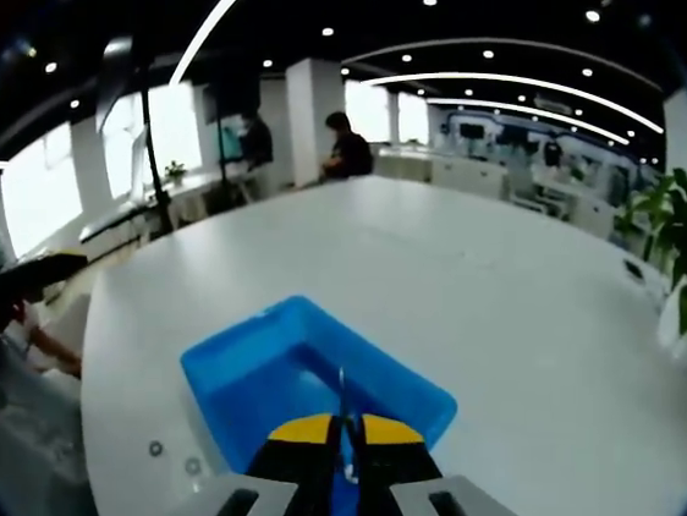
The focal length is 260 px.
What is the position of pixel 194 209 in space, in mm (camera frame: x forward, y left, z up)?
(2473, 1617, 570)

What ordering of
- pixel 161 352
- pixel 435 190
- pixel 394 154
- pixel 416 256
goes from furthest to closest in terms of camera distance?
pixel 394 154
pixel 435 190
pixel 416 256
pixel 161 352

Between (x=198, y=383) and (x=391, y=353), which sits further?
(x=391, y=353)

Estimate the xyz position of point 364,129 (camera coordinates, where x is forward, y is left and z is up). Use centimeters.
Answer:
(468.5, -41.6, 258.2)

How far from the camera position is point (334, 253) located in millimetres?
440

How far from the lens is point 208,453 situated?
13.7 cm

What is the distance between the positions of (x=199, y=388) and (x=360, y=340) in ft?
0.432

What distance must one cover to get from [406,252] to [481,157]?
17.429 feet

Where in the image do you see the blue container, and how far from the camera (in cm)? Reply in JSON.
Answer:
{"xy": [268, 367], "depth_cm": 21.7}

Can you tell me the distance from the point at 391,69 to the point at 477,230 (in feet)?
15.326

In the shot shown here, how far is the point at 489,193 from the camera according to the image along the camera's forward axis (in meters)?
2.112

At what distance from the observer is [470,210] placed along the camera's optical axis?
67.5 cm

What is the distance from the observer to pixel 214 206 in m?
2.384

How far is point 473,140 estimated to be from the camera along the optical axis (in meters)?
4.280

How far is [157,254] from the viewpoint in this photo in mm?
518

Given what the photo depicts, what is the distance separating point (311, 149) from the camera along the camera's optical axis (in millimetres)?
3483

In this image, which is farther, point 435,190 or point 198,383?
point 435,190

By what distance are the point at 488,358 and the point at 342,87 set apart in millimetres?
4221

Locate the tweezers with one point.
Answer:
(341, 387)
